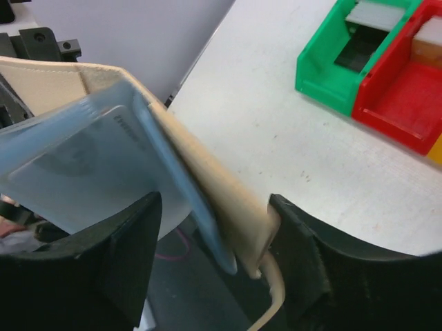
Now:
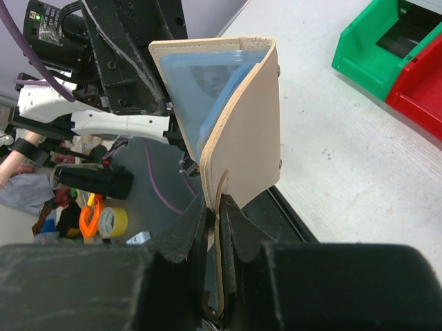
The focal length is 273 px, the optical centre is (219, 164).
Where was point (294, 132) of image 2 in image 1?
[270, 158]
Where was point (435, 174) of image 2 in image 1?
[413, 183]
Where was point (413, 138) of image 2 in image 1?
[385, 149]
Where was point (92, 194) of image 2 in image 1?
hidden
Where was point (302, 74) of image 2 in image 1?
[269, 101]
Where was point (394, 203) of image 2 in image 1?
[379, 219]
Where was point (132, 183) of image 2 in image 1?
hidden
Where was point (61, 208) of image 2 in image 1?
hidden
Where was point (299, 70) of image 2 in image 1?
[266, 97]
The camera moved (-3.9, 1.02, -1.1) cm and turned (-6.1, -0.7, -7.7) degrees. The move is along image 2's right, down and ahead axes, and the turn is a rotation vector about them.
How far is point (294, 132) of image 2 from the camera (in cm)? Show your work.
Same point in image 1: (270, 158)
Lens distortion: small
With the camera's turn undone = (270, 158) rotated by (6.1, 0.7, 7.7) degrees = (276, 136)
Shift in x = 276 - 294 = -18 px
Pixels from centre = 276 - 219 = 57 px
Depth = (focal length * move right - pixels from centre * move ahead) / shift = (273 * (-3.9) - 57 * (-1.1)) / (-18) = (-1064.7 - (-62.7)) / (-18) = -1002 / (-18) = 55.7 cm
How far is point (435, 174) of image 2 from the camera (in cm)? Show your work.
Same point in image 1: (413, 183)
Lens distortion: small
With the camera's turn undone = (413, 183) rotated by (6.1, 0.7, 7.7) degrees = (414, 180)
Shift in x = 414 - 435 = -21 px
Pixels from centre = 414 - 219 = 195 px
Depth = (focal length * move right - pixels from centre * move ahead) / shift = (273 * (-3.9) - 195 * (-1.1)) / (-21) = (-1064.7 - (-214.5)) / (-21) = -850.2 / (-21) = 40.5 cm
